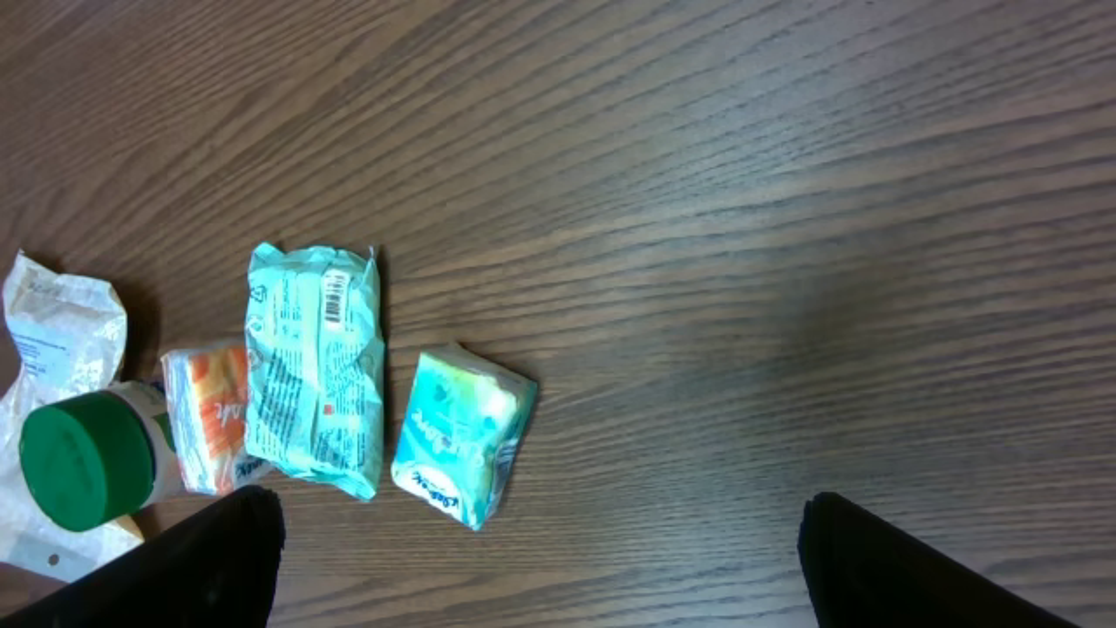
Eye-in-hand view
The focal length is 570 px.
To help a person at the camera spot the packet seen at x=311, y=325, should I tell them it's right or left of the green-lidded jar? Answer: right
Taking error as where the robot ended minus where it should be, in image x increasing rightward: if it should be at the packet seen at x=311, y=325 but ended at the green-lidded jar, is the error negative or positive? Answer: negative
